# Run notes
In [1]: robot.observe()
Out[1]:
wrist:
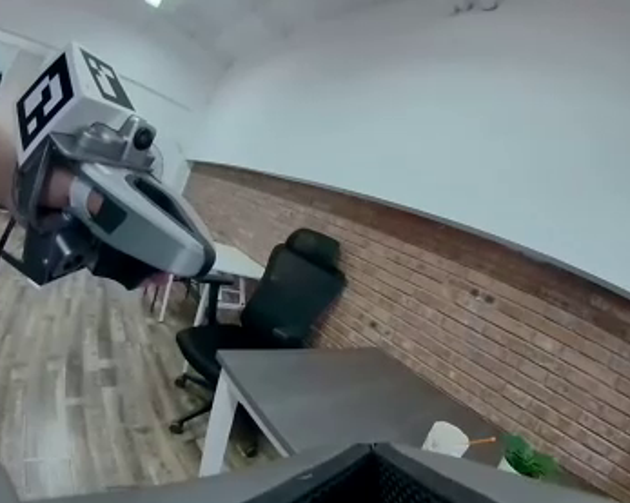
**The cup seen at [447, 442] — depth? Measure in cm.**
48.8

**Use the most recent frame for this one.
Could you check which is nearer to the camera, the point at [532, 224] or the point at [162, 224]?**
point at [162, 224]

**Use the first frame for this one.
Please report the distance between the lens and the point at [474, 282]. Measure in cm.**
100.3

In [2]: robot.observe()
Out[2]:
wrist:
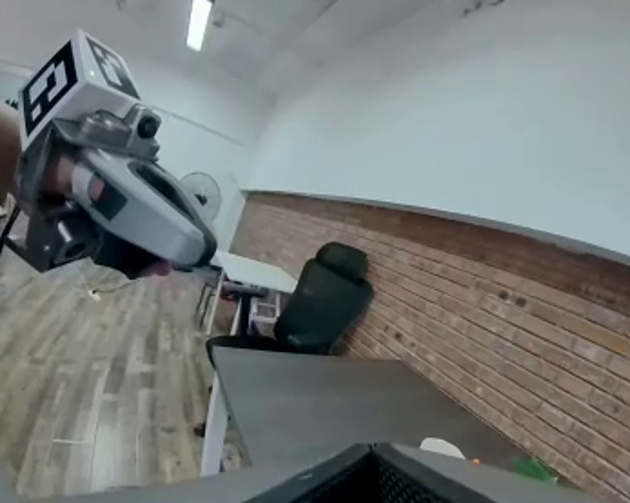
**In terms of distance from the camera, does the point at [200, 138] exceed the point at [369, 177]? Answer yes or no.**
yes

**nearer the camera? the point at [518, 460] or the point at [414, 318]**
point at [518, 460]

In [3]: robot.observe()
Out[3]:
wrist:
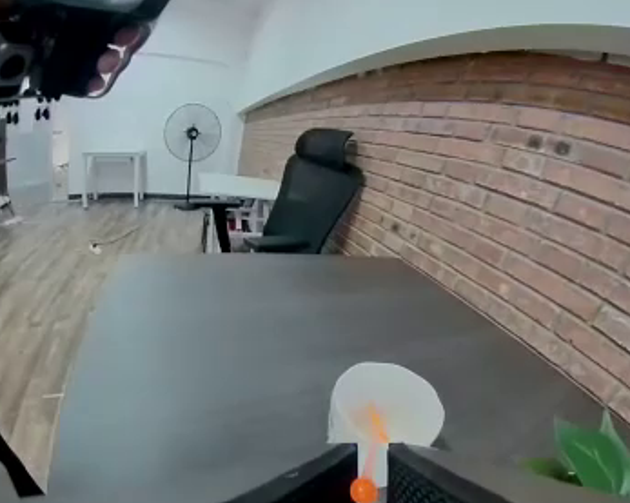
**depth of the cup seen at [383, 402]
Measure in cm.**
23.2

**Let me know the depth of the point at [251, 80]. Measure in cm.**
311.8

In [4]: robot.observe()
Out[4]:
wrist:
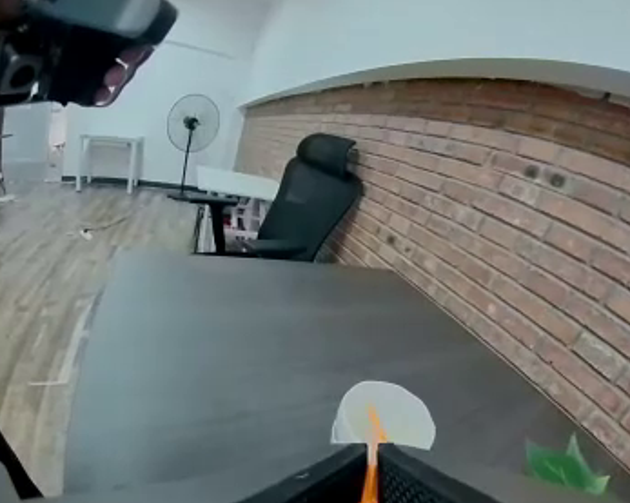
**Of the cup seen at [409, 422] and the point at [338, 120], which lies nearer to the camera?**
cup seen at [409, 422]

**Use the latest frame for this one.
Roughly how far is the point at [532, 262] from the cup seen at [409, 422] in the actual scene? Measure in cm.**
51.5

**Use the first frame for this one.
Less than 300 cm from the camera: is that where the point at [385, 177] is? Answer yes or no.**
yes

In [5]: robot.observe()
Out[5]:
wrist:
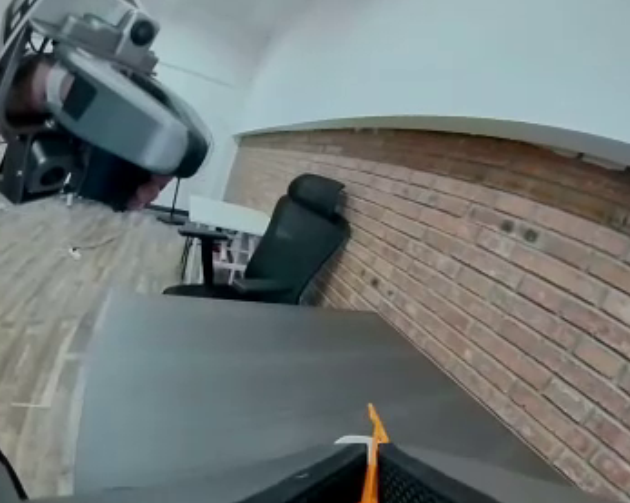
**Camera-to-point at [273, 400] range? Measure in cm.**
42.3

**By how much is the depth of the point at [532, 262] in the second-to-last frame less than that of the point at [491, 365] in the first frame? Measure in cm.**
34.0

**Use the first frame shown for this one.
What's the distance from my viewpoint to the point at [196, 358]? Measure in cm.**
113.2

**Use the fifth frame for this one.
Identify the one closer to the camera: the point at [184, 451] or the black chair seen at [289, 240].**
point at [184, 451]

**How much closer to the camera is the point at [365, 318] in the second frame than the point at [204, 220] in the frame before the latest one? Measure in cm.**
107.2

